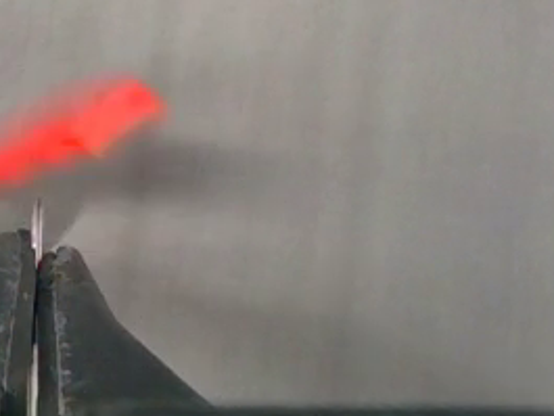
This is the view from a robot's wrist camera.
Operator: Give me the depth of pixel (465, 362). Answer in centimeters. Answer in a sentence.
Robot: From where the picture was taken, pixel (465, 362) is about 28.2 cm away.
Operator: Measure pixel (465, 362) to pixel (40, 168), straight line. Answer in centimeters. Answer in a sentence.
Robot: The real-world distance between pixel (465, 362) and pixel (40, 168) is approximately 13.9 cm.
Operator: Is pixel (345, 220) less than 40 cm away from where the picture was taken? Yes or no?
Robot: yes
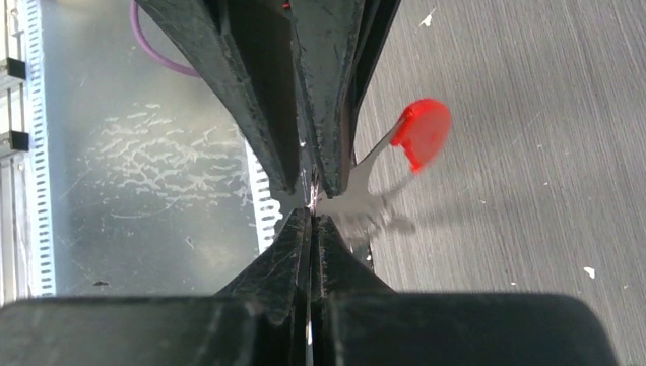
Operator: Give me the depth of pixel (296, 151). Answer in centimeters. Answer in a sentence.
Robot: From where the picture was taken, pixel (296, 151) is about 14.7 cm away.
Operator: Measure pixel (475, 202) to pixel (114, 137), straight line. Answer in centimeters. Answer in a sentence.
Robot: The real-world distance between pixel (475, 202) and pixel (114, 137) is approximately 46.9 cm.
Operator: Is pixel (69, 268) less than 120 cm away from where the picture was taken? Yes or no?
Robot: yes
